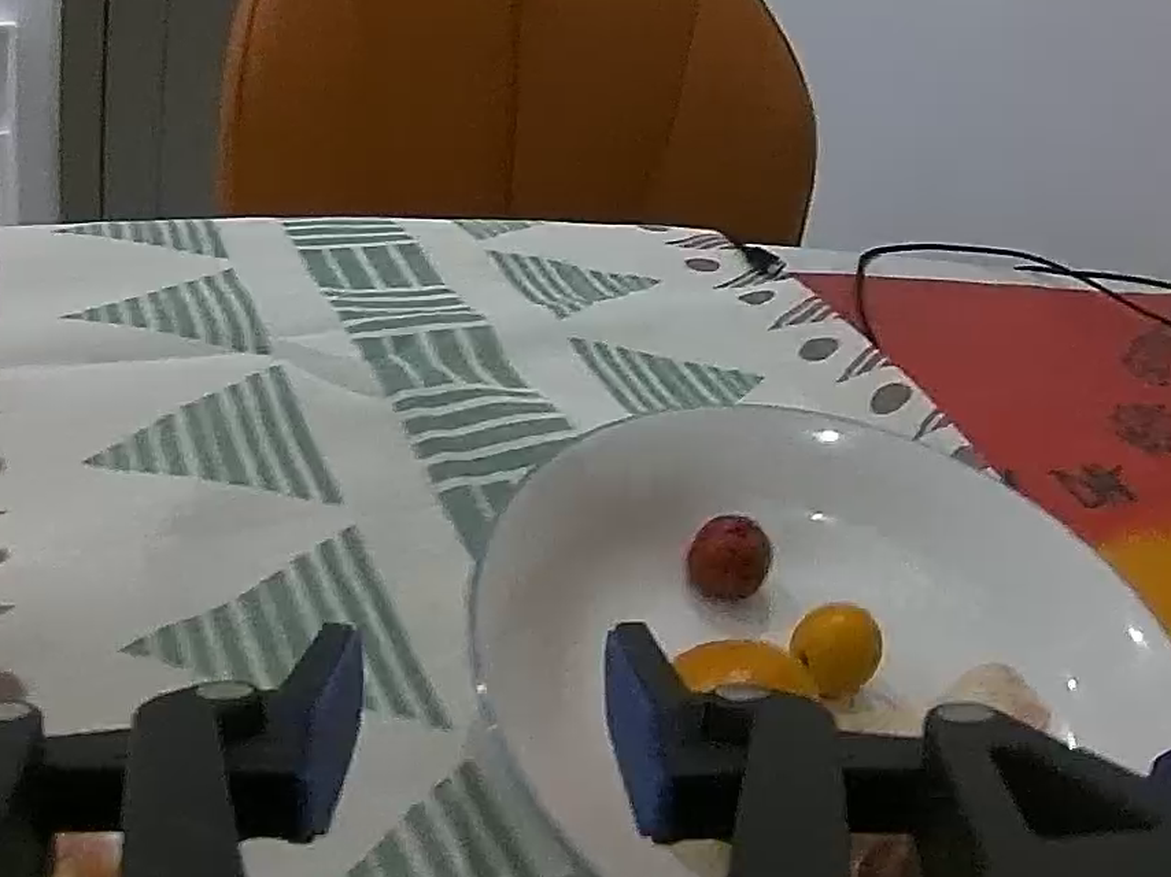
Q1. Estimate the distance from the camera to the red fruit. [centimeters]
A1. roughly 28.0 centimetres

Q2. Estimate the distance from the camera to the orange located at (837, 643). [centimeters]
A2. roughly 24.7 centimetres

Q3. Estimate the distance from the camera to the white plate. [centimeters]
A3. roughly 29.1 centimetres

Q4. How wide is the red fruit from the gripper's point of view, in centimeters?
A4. roughly 2.4 centimetres

